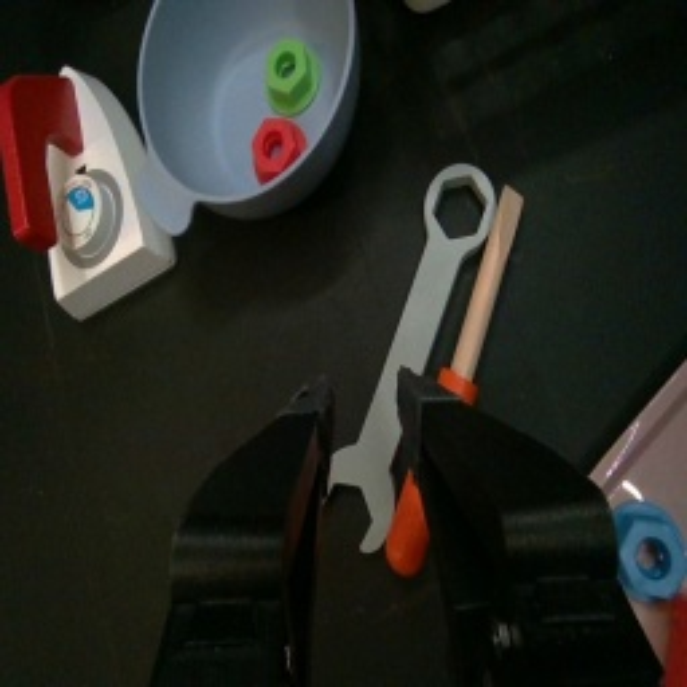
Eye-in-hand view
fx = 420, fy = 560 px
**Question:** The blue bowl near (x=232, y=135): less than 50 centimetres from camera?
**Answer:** yes

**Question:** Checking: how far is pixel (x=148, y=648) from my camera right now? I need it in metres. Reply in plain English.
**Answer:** From the lens, pixel (x=148, y=648) is about 0.253 metres away.

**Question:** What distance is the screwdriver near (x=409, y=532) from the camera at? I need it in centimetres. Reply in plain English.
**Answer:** The camera sees the screwdriver near (x=409, y=532) at a depth of 21.0 centimetres.

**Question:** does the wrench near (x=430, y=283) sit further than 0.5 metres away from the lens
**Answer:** no

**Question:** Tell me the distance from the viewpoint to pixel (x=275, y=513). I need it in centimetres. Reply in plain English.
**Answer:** Measured from the camera, pixel (x=275, y=513) is 7.5 centimetres away.

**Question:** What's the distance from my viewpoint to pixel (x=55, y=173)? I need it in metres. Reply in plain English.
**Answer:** The depth of pixel (x=55, y=173) is 0.257 metres.

